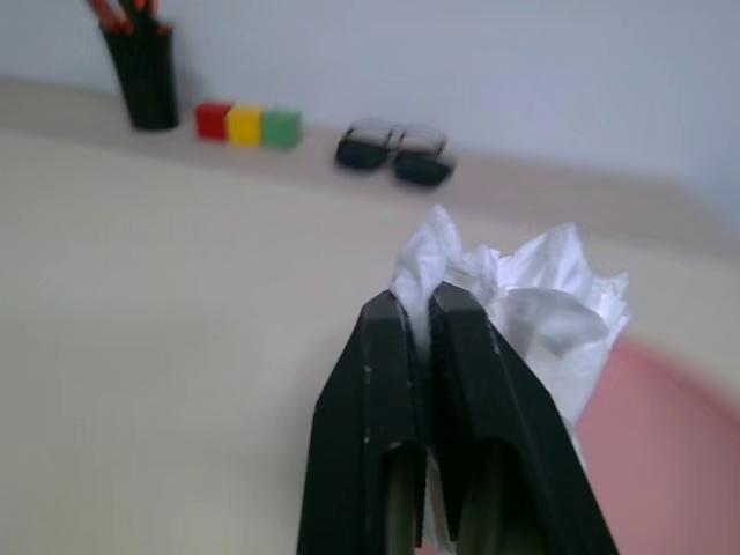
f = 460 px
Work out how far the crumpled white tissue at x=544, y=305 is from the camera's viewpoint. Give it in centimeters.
Approximately 10.2 centimeters.
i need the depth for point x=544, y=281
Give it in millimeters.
112 millimeters from the camera.
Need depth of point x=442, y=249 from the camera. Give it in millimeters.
Looks like 99 millimeters.
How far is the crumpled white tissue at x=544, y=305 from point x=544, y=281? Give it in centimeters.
About 1.1 centimeters apart.
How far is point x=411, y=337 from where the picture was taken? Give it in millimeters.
Its depth is about 77 millimeters.
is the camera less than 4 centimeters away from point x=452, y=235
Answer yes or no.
No.
